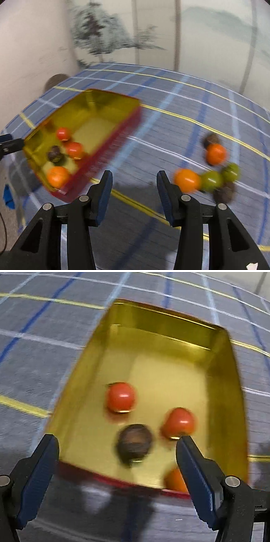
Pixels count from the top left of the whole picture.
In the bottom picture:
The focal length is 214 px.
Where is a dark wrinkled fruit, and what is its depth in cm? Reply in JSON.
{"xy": [133, 441], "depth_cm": 18.4}
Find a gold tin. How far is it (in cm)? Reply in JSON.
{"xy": [160, 358], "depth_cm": 28.8}
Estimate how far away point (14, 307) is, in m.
0.340
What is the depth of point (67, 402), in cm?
19.9
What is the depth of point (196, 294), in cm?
44.5
